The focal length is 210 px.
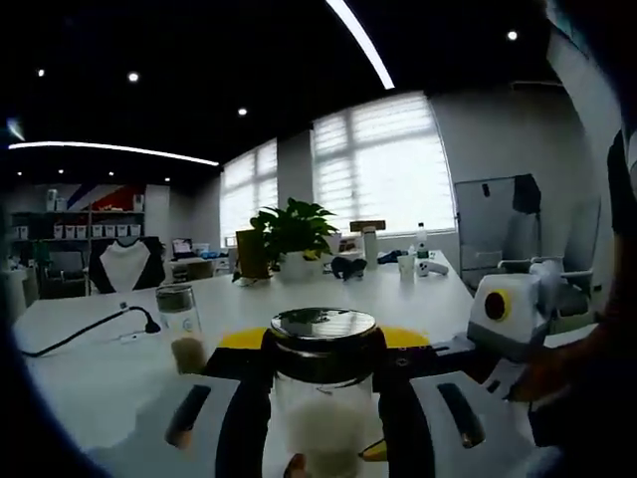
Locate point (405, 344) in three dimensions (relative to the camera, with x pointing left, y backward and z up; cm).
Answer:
(-3.6, -7.9, -4.8)

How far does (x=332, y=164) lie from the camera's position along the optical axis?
105.25 inches

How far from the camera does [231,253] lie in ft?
6.482

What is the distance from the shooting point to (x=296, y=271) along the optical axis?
0.868m

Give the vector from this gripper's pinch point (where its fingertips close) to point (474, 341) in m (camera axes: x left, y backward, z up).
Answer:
(-0.137, -0.011, -0.044)

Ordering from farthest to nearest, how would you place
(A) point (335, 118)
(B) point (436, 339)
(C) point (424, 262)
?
(A) point (335, 118)
(C) point (424, 262)
(B) point (436, 339)

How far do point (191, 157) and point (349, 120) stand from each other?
282.2 cm

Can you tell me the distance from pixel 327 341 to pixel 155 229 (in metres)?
5.318

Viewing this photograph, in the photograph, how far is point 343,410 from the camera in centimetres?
7.3

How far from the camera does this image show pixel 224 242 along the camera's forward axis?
3.963 metres

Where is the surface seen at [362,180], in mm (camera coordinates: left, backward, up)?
(-458, -2469, 679)

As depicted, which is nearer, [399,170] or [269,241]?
[269,241]

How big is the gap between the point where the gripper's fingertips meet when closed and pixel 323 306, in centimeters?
42.0

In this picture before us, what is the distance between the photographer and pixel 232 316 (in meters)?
0.453

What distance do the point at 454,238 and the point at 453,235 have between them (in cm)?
3.4

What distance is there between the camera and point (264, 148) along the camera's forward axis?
132.01 inches

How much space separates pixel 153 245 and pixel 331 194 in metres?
2.192

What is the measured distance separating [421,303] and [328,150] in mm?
2614

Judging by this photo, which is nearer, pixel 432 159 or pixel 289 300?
pixel 289 300

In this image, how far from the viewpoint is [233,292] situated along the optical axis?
28.06 inches

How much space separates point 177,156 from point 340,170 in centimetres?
286.0

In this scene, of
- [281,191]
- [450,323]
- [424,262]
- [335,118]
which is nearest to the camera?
[450,323]

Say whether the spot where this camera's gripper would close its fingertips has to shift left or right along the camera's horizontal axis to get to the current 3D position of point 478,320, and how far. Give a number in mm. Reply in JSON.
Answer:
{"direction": "right", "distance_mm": 135}

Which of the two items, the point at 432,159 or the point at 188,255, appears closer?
the point at 432,159

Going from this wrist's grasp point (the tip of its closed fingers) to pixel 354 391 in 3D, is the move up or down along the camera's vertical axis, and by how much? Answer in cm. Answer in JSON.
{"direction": "down", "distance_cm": 2.2}

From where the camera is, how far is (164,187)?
155.41 inches

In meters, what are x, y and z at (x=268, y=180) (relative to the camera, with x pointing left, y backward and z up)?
(0.946, -3.288, 0.919)
